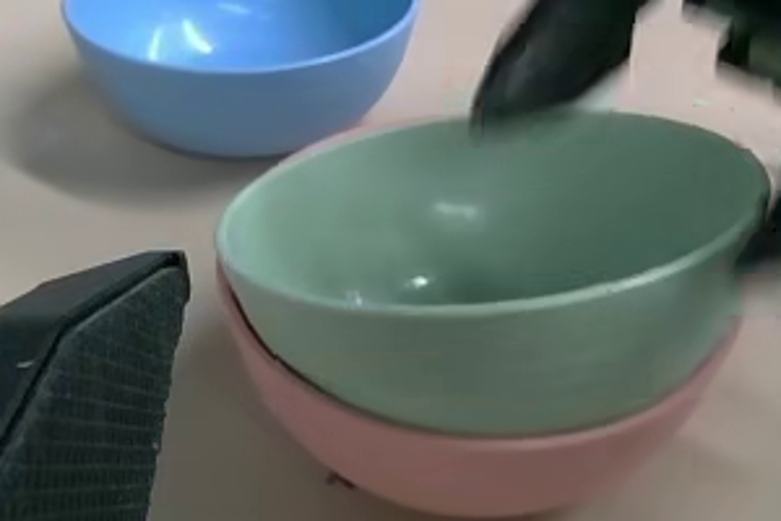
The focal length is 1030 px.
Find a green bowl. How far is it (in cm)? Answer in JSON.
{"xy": [542, 308], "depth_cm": 19.7}
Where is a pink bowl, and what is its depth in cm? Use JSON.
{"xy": [480, 478], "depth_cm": 22.2}
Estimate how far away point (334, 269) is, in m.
0.289
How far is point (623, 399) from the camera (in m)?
0.217
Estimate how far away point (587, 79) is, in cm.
26.3
